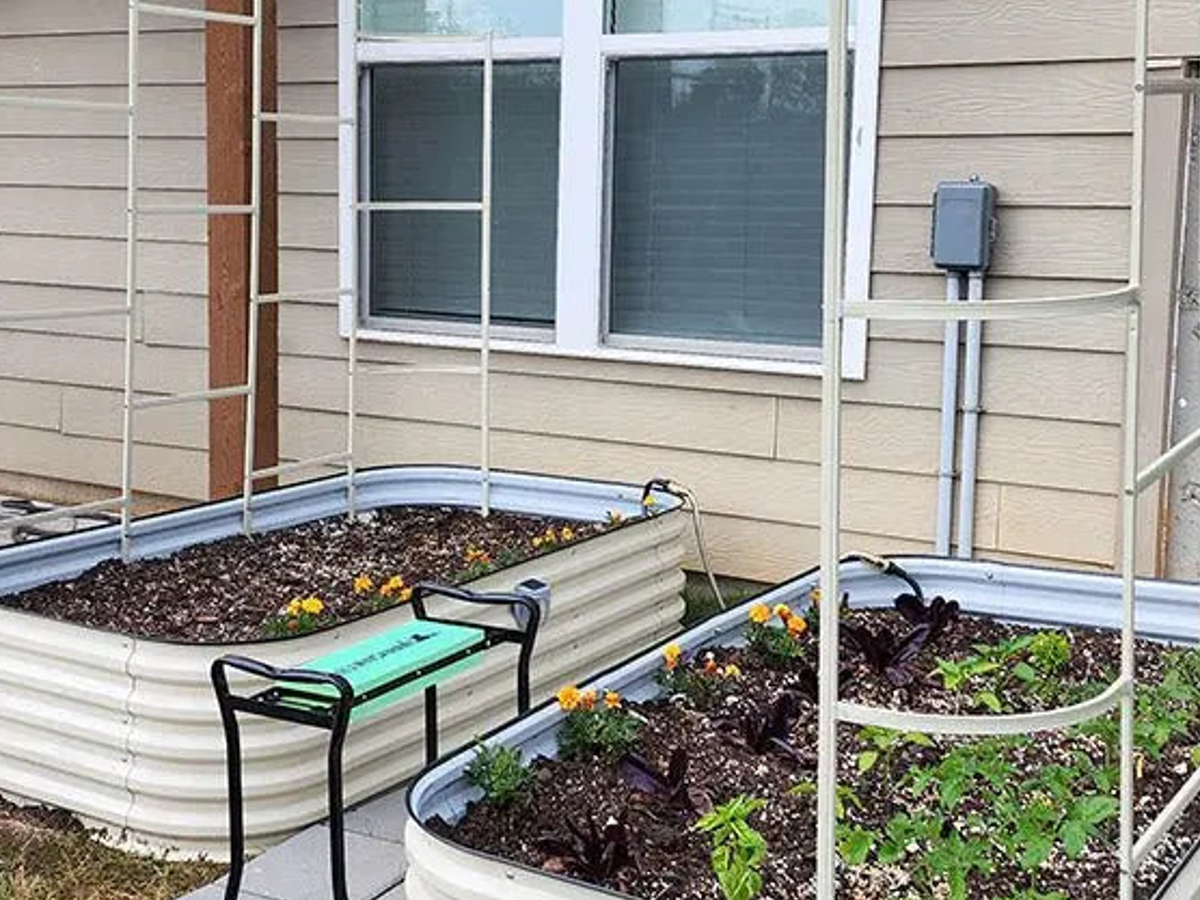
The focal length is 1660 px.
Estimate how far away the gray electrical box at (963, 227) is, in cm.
437.9
